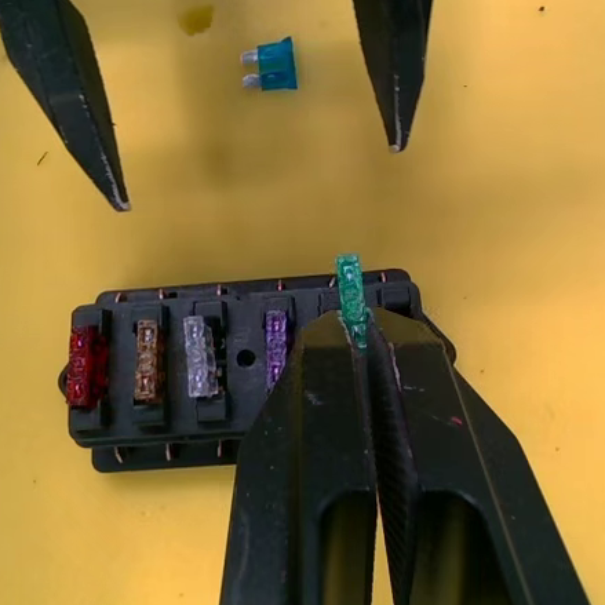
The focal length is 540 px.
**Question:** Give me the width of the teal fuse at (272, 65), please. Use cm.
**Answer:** ~1.8 centimetres.

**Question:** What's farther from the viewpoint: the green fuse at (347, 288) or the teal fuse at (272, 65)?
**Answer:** The teal fuse.

